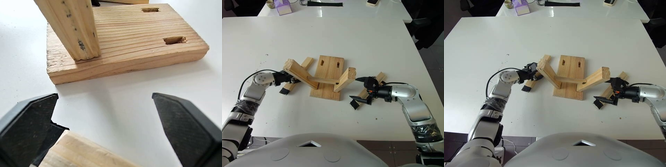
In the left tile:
Query: Tell me the distance between the spot at (x=160, y=49) and the board seen at (x=128, y=52). (Unit: inches)
Result: 1.8 inches
Query: How much extra distance from the camera does the board seen at (x=128, y=52) have compared with the spot at (x=55, y=129) in inches?
Result: 1.0 inches
Query: Please determine how far apart the spot at (x=136, y=117) and the spot at (x=210, y=107) are. (Unit: inches)
Result: 4.0 inches
Query: What depth does the camera see the spot at (x=160, y=49) at in inches?
Result: 5.8 inches
Query: I want to know how far the spot at (x=76, y=57) is from the camera. (Unit: inches)
Result: 5.1 inches
Query: please estimate depth for the spot at (x=95, y=114)
(Unit: inches)
Result: 5.0 inches
Query: depth of the spot at (x=210, y=107)
(Unit: inches)
Result: 5.5 inches
Query: Estimate the true distance between the spot at (x=76, y=57) and the spot at (x=95, y=114). (Unit: inches)
Result: 2.8 inches
